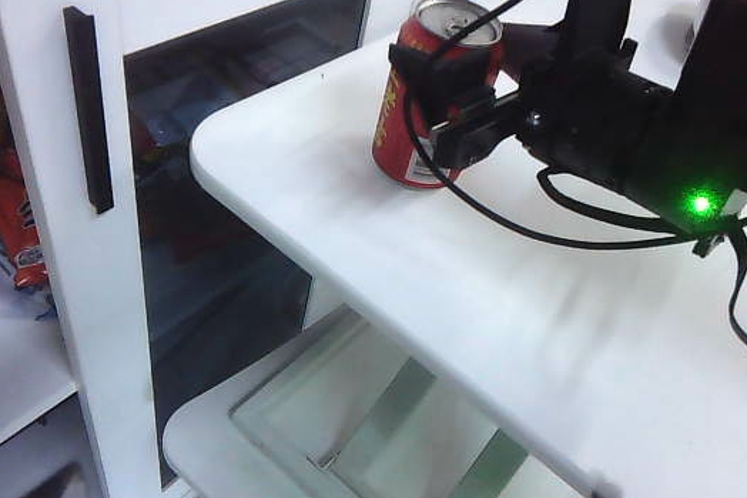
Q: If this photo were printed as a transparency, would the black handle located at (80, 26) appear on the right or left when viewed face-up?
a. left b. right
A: a
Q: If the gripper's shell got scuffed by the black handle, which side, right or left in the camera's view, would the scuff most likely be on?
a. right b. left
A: b
